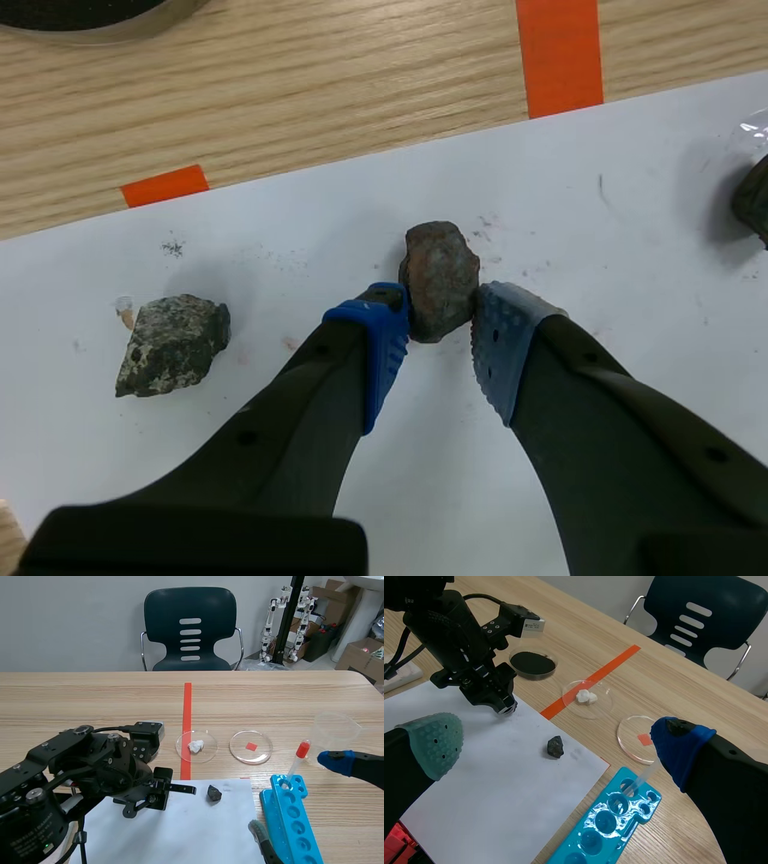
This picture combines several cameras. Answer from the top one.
Q: How wide does the grey speckled mineral at (171, 343) measure?
A: around 0.7 inches
Q: Determine whether the grey speckled mineral at (171, 343) or the brown mineral at (440, 280) is closer to the camera.
A: the grey speckled mineral
